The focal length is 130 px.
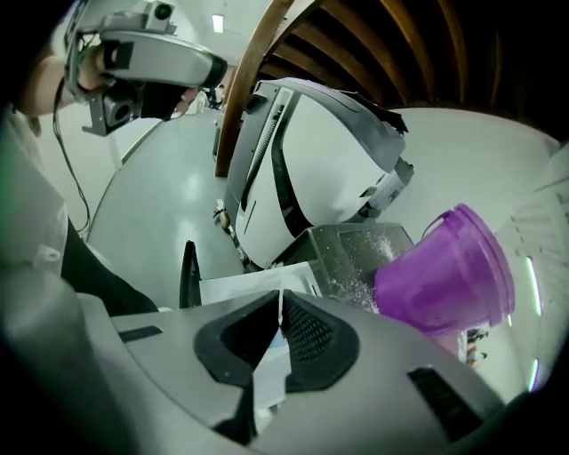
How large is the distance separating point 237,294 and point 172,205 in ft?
3.821

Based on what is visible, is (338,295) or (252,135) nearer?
(338,295)

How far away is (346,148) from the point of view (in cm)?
29.9

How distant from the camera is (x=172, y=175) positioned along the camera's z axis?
3.452 ft

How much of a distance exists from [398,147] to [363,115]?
0.189 metres

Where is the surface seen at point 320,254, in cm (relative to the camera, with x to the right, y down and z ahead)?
(4.5, 3.7, 16.9)

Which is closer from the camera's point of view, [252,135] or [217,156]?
[252,135]

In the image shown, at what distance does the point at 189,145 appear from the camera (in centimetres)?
141.7

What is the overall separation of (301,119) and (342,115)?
117 millimetres

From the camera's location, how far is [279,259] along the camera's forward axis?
267 mm

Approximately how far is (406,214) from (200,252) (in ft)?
5.541

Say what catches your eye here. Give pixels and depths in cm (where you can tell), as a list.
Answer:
- white rectangular detergent drawer (234, 287): 15.4 cm
- purple plastic bucket (444, 272)
- thin white strip (281, 311)

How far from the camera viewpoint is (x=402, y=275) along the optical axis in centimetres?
14.4

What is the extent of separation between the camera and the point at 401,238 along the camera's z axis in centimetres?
36.0

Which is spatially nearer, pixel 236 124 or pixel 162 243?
pixel 162 243

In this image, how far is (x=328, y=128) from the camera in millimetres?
292

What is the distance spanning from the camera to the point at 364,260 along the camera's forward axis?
202 millimetres

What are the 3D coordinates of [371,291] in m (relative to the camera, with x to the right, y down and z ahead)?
(0.125, 0.096, 0.166)
